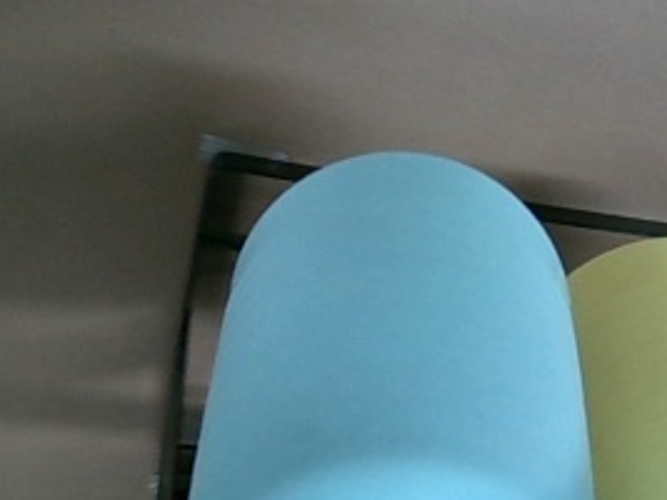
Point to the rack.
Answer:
(633,223)

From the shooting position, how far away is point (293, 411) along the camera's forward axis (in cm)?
13.1

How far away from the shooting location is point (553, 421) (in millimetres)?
138

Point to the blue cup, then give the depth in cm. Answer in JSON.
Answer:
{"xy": [390, 463], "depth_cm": 12.0}

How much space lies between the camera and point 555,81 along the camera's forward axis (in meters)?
0.318

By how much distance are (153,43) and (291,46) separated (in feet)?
0.135

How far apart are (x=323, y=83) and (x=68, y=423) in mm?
148

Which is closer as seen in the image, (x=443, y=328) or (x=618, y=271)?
(x=443, y=328)

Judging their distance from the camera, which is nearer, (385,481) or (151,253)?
(385,481)

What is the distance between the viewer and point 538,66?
315 mm

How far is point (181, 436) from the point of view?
354mm

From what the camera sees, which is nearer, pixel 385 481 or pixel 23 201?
pixel 385 481

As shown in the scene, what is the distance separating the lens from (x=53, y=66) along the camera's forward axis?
29.9 cm

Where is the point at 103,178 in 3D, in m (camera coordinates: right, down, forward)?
(-0.071, -0.023, 0.316)

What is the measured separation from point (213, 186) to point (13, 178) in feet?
0.197

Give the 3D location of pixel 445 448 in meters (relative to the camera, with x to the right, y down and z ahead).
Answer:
(0.014, 0.025, 0.122)

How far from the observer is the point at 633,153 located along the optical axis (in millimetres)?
333

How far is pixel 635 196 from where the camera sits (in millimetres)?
340

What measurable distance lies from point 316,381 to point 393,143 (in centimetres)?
19.6
